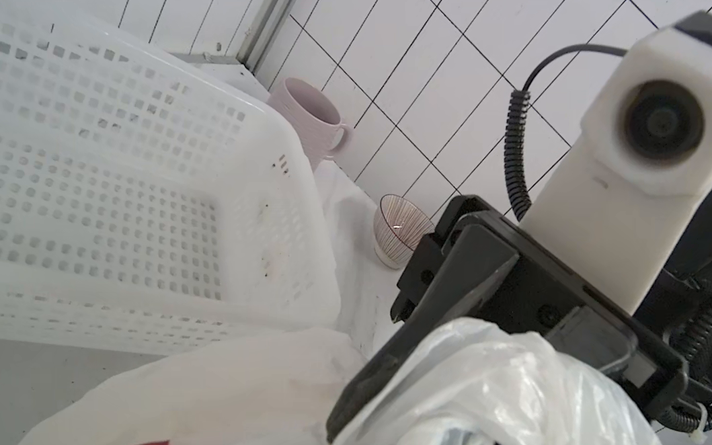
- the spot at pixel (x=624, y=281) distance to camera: 5.9 inches
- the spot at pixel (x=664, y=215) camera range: 5.2 inches
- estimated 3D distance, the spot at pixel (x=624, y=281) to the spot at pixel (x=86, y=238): 15.2 inches
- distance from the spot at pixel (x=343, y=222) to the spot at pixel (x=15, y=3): 15.1 inches
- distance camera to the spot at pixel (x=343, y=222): 25.0 inches
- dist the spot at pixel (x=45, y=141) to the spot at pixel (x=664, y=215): 18.6 inches
